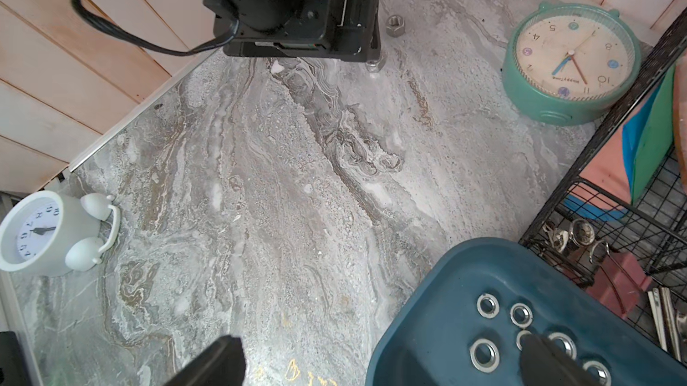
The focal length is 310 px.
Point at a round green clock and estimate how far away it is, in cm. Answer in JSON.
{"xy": [573, 54], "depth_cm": 31.9}
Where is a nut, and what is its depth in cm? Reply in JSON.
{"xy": [394, 22], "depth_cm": 41.5}
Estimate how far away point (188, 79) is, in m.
0.44
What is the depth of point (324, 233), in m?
0.33
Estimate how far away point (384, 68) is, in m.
0.39
